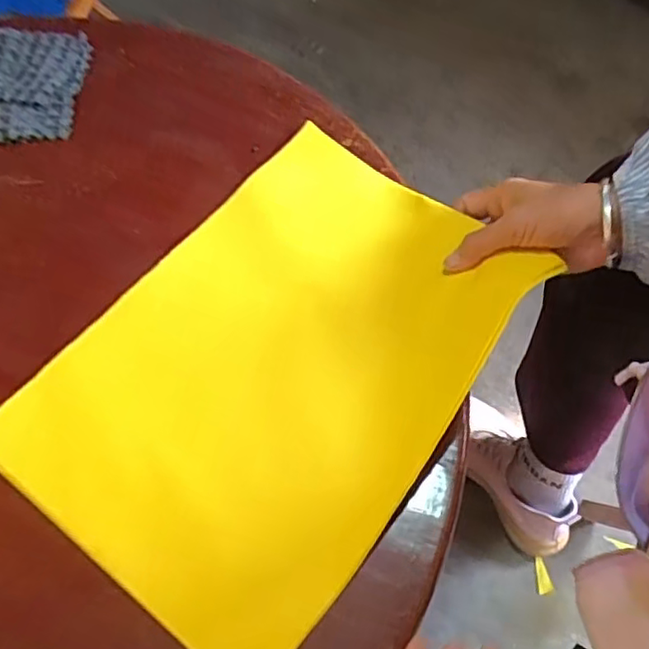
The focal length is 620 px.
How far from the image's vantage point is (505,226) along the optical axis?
433mm

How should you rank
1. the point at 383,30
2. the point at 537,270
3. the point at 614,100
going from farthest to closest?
1. the point at 383,30
2. the point at 614,100
3. the point at 537,270

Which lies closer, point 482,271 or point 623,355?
point 482,271

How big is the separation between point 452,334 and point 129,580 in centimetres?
26.7

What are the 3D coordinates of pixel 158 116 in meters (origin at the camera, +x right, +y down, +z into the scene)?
(-0.140, -0.181, 0.591)

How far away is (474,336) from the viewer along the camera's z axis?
426 mm

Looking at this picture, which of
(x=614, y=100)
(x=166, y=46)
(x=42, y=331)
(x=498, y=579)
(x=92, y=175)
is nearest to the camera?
(x=42, y=331)

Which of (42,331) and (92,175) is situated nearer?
(42,331)

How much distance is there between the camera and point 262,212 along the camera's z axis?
0.504 metres

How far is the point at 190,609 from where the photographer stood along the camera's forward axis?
1.279 ft

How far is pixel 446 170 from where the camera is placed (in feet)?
4.136

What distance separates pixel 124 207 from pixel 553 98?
101.0 centimetres

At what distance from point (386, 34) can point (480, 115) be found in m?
0.316

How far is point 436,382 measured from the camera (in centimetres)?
42.2

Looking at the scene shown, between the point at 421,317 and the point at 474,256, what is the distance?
0.059 m

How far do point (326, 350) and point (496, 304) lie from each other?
0.126 metres

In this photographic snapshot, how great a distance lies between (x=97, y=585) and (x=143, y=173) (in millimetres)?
328

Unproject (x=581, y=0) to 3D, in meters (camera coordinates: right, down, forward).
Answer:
(0.593, -0.735, 1.395)

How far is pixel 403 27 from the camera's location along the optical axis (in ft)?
4.540

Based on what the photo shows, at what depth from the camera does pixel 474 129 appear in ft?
4.267

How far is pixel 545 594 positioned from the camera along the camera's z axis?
809 millimetres

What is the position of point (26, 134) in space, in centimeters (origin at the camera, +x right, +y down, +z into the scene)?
(-25.2, -16.3, 59.9)

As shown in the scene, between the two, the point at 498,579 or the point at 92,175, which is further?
the point at 498,579
